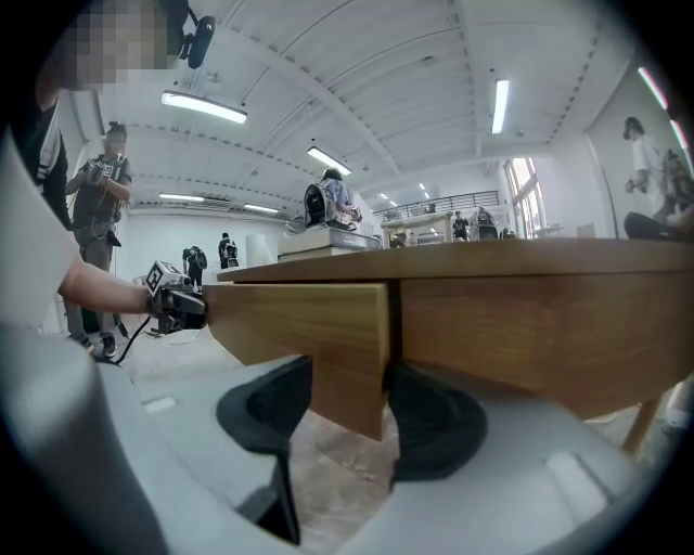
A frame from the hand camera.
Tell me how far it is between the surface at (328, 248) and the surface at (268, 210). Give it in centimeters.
574.4 cm or so.
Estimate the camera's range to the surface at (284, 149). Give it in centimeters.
The camera is 270.4 cm from the surface at (284, 149).
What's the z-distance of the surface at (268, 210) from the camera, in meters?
Roughly 4.957 m.
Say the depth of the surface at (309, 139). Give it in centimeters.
It's roughly 254.2 cm from the lens.
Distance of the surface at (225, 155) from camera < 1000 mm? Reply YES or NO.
NO.
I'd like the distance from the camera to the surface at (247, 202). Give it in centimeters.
Around 433.0 cm.
